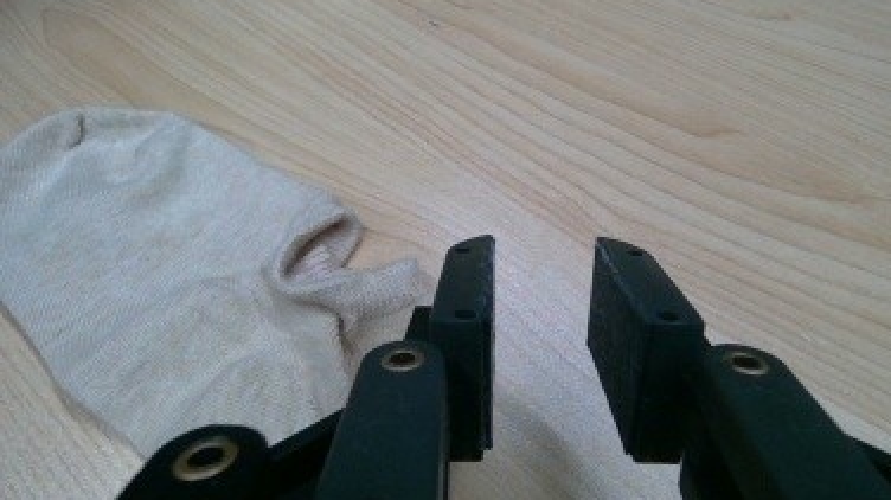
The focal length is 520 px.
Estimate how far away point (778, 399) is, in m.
0.063
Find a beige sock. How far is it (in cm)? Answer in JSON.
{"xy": [186, 302], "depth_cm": 13.8}
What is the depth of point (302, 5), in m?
0.241
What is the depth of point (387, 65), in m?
0.214
